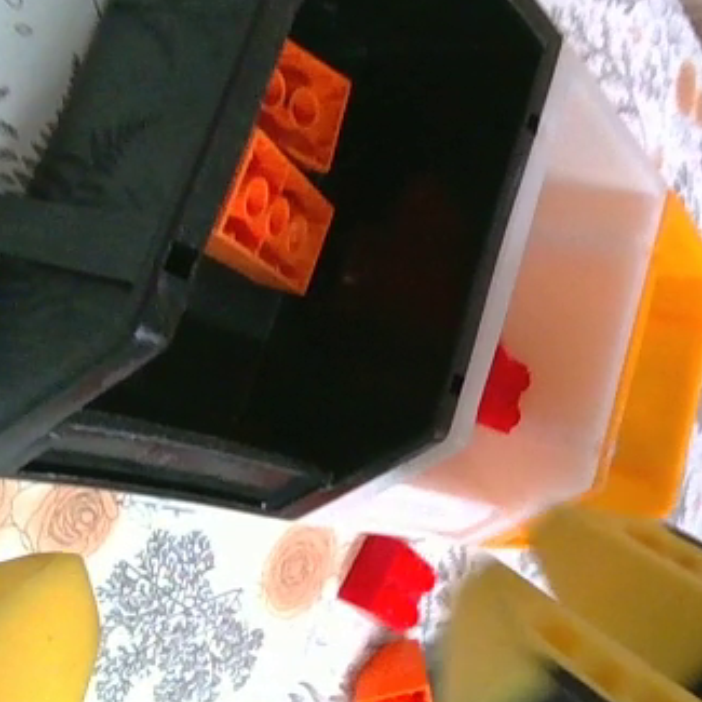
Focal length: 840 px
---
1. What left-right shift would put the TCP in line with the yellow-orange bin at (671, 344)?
right by 4.8 inches
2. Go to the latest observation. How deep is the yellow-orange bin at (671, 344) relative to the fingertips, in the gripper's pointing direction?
13.4 inches
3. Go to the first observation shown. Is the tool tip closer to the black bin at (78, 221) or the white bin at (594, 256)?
the black bin
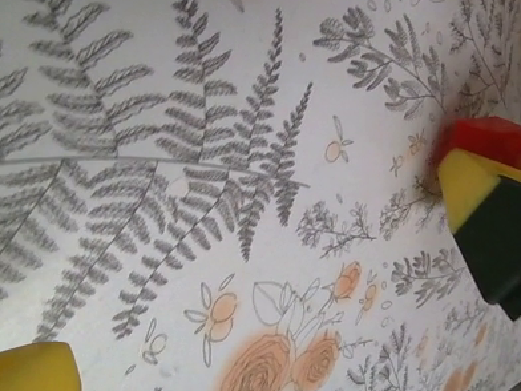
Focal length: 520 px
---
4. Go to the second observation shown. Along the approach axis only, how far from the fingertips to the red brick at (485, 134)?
6.4 inches
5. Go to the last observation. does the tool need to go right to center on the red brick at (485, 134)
yep
